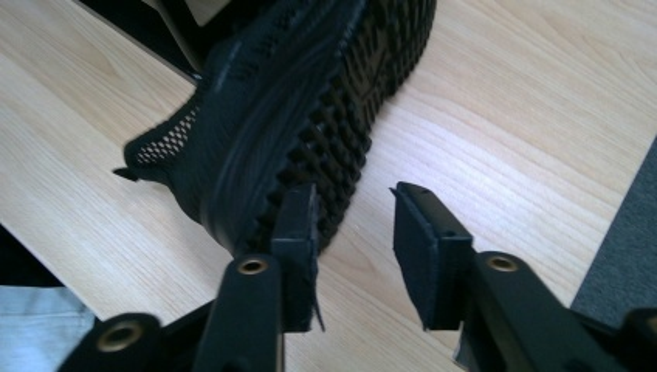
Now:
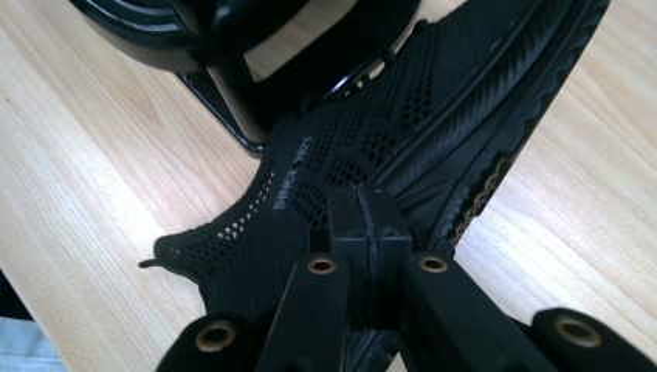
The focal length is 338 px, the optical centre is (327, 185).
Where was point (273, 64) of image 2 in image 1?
[207, 14]
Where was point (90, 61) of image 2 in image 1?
[49, 38]
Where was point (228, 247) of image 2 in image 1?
[184, 136]
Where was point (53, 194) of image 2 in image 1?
[31, 147]
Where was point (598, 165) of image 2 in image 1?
[493, 50]
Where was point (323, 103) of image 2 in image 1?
[249, 21]
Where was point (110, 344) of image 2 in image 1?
[98, 256]
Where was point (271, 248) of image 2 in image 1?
[214, 116]
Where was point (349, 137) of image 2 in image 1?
[264, 24]
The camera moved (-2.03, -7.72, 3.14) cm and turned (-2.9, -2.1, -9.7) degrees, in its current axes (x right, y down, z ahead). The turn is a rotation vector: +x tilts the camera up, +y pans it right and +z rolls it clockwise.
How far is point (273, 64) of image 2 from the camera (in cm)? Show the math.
Same point in image 1: (207, 14)
Lens distortion: small
Without the rotation = (207, 14) rotated by (2.9, 2.1, 9.7) degrees = (250, -23)
Disparity in y = -23 - 64 = -87 px
Pixels from centre = -23 - 185 = -208 px
Depth = (focal length · move down - pixels from centre · move ahead) / disparity = (338 · (-7.72) - (-208) · 3.14) / (-87) = (-2609.36 - (-653.12)) / (-87) = -1956.24 / (-87) = 22.5 cm
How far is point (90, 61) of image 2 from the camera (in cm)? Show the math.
Same point in image 1: (49, 38)
Lens distortion: small
Without the rotation = (49, 38) rotated by (2.9, 2.1, 9.7) degrees = (92, -22)
Disparity in y = -22 - 61 = -83 px
Pixels from centre = -22 - 185 = -207 px
Depth = (focal length · move down - pixels from centre · move ahead) / disparity = (338 · (-7.72) - (-207) · 3.14) / (-83) = (-2609.36 - (-649.98)) / (-83) = -1959.38 / (-83) = 23.6 cm
